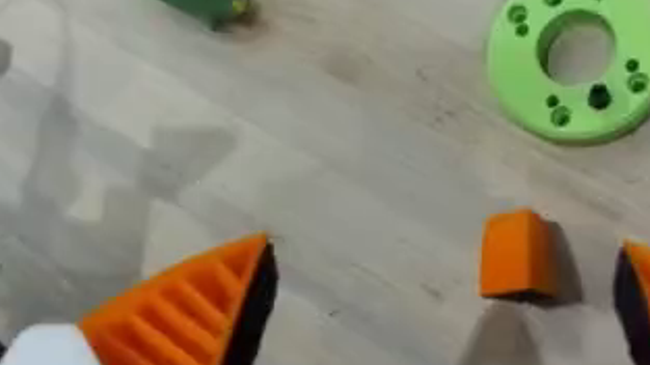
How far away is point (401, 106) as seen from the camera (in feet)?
1.34

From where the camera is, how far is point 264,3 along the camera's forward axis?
456mm

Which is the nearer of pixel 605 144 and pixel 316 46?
pixel 605 144

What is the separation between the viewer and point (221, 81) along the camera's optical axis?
459 millimetres

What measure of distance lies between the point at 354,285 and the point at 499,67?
135 mm

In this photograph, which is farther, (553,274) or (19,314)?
(19,314)

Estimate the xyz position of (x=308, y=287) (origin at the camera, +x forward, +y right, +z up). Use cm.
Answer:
(41.2, -0.8, -5.7)

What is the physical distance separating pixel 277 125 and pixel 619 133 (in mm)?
188

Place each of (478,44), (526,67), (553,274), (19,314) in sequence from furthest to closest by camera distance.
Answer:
1. (19,314)
2. (478,44)
3. (526,67)
4. (553,274)

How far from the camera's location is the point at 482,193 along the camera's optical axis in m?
0.38

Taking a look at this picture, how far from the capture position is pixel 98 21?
0.51m

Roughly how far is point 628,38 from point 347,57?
0.499 feet

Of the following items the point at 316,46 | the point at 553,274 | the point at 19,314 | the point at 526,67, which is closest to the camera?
the point at 553,274

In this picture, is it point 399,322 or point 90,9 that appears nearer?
point 399,322

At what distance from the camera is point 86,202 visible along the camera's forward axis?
48.5 cm

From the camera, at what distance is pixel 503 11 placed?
0.37m

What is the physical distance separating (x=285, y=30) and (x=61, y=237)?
0.19 meters

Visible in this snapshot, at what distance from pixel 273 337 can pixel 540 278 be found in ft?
0.55

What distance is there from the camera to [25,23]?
53.1 cm

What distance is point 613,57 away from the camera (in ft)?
1.19

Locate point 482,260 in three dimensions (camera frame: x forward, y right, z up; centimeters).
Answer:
(29.6, 6.3, -3.1)

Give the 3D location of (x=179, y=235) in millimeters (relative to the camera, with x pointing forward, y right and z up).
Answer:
(453, -83, -31)

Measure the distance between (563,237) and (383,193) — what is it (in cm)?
9.8
